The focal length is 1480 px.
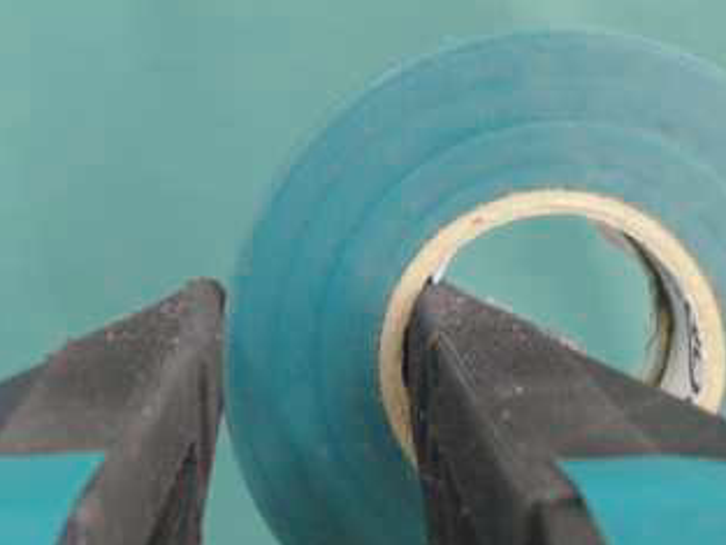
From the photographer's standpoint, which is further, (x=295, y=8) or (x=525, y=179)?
(x=295, y=8)

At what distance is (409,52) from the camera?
27.9cm

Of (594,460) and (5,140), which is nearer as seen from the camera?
(594,460)

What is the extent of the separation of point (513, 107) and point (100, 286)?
0.476ft

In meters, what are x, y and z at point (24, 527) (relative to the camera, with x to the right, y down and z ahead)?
(-0.021, 0.016, 0.091)

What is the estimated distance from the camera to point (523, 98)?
0.489 ft

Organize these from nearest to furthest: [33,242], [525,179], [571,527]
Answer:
1. [571,527]
2. [525,179]
3. [33,242]

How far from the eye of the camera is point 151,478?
0.112m

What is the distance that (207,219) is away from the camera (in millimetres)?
278

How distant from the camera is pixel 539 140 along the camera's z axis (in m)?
0.149

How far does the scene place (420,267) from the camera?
5.93 inches

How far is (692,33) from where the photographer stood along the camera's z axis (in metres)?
0.278

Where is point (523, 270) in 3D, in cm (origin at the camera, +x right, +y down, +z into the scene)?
(3.0, 0.0, 27.6)

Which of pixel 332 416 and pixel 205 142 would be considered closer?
pixel 332 416

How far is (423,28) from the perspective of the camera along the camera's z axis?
0.915 ft

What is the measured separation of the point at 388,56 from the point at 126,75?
5.0 centimetres

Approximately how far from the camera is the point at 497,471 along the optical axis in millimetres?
102

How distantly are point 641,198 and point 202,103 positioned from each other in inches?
5.70

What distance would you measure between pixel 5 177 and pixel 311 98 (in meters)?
0.060

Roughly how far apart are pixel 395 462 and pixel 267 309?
21 mm

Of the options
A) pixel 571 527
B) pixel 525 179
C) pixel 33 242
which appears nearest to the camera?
pixel 571 527

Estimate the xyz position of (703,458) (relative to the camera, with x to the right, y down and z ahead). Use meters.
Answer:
(0.023, 0.013, 0.103)
